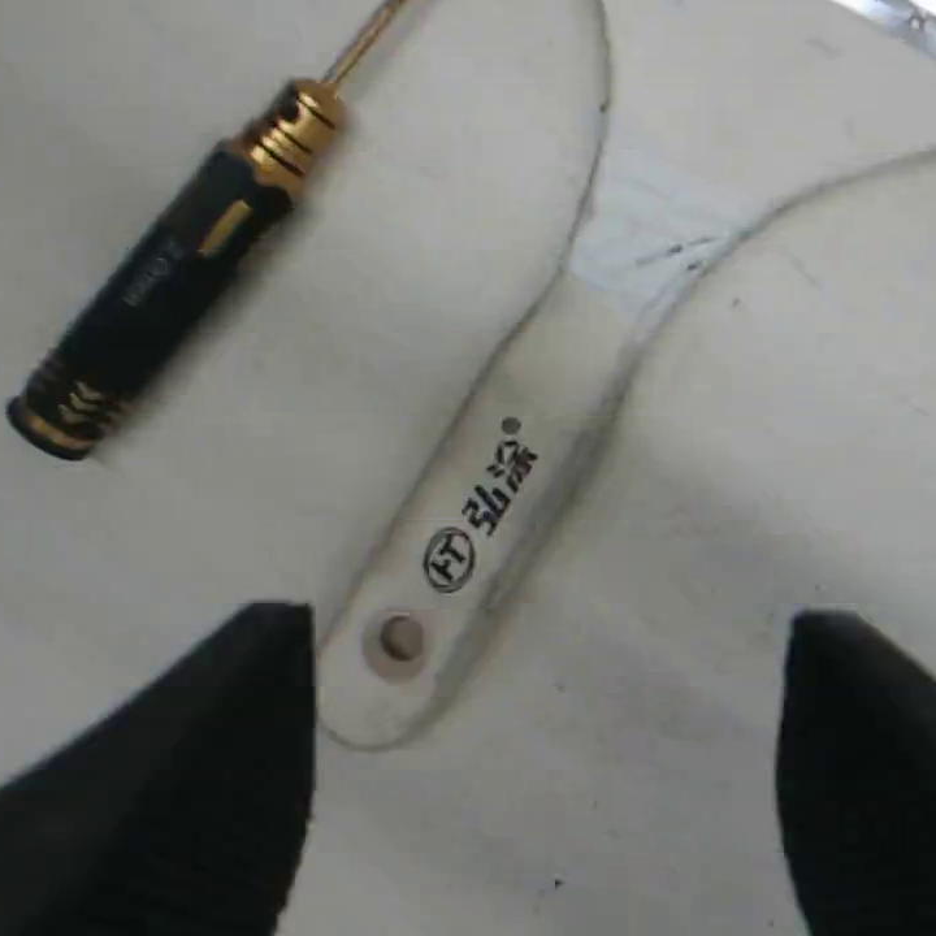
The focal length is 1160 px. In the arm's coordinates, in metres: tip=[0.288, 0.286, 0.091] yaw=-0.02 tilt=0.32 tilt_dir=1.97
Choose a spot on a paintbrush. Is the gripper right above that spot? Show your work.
Paintbrush: pixel (485, 507)
Where the gripper would land: (610, 532)
Error right in the image ≈ -0.024 m
Error up in the image ≈ 0.005 m
Image right, in the arm's axes = (cos(yaw), sin(yaw)) = (cos(-0.02), sin(-0.02)) = (1.000, -0.020)
Image up, in the arm's axes = (-sin(yaw), cos(yaw)) = (0.020, 1.000)
Move = error right × image right + error up × image up = -0.024 × (1.000, -0.020) + 0.005 × (0.020, 1.000) = (-0.024, 0.005) m
Target = tip + move = (0.288, 0.286) + (-0.024, 0.005) = (0.264, 0.291) m
Distance to move = √((-0.024)² + 0.005²) = 0.025 m
Lined up (within 0.02 m)? 0.025 ≥ 0.02, so no
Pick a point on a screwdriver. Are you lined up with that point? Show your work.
Screwdriver: pixel (147, 286)
Where the gripper would land: (610, 532)
Error right in the image ≈ -0.090 m
Error up in the image ≈ 0.046 m
Image right, in the arm's axes = (cos(yaw), sin(yaw)) = (cos(-0.02), sin(-0.02)) = (1.000, -0.020)
Image up, in the arm's axes = (-sin(yaw), cos(yaw)) = (0.020, 1.000)
Move = error right × image right + error up × image up = -0.090 × (1.000, -0.020) + 0.046 × (0.020, 1.000) = (-0.089, 0.048) m
Target = tip + move = (0.288, 0.286) + (-0.089, 0.048) = (0.199, 0.334) m
Distance to move = √((-0.089)² + 0.048²) = 0.101 m
Lined up (within 0.02 m)? 0.101 ≥ 0.02, so no
